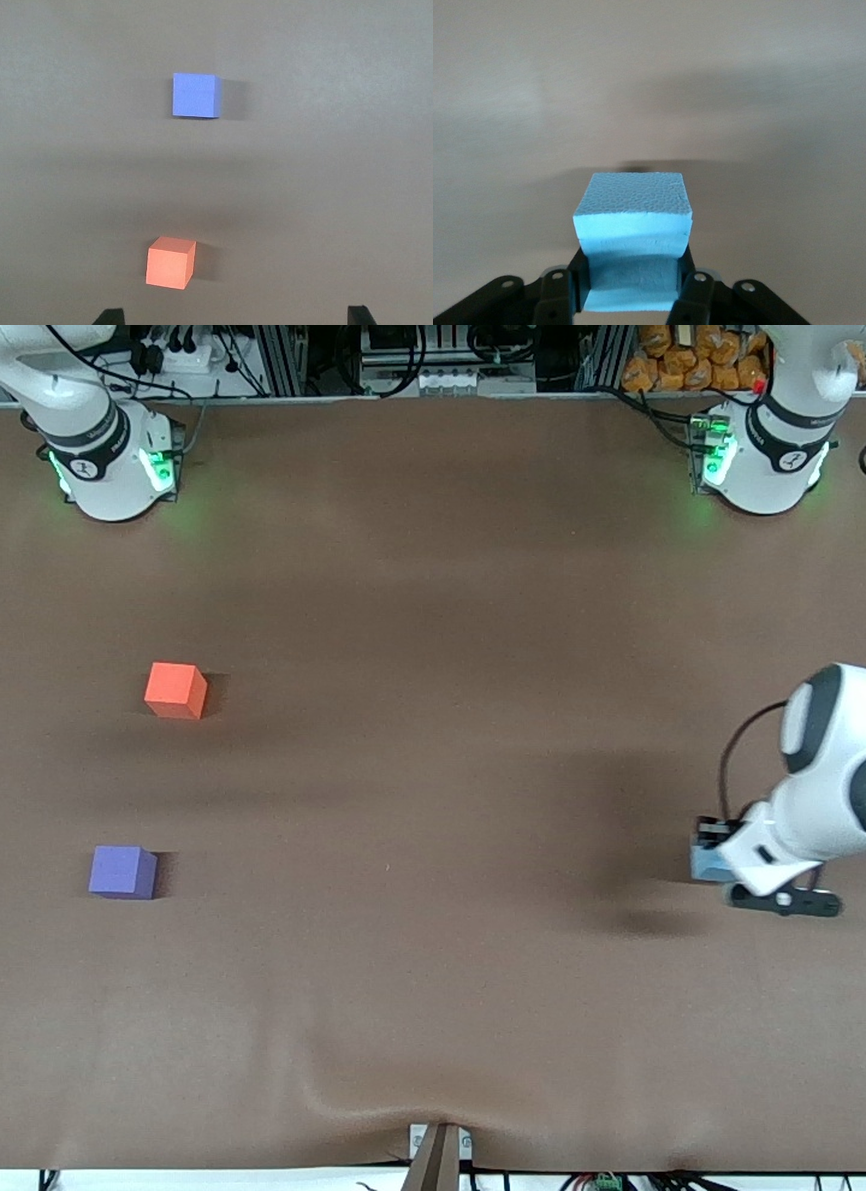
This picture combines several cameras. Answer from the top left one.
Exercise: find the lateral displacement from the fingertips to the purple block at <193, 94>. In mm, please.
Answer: 82 mm left
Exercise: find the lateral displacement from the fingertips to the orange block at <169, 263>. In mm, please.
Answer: 127 mm left
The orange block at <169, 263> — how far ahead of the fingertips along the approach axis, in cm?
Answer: About 40.8 cm
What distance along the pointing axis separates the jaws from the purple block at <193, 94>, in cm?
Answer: About 39.0 cm
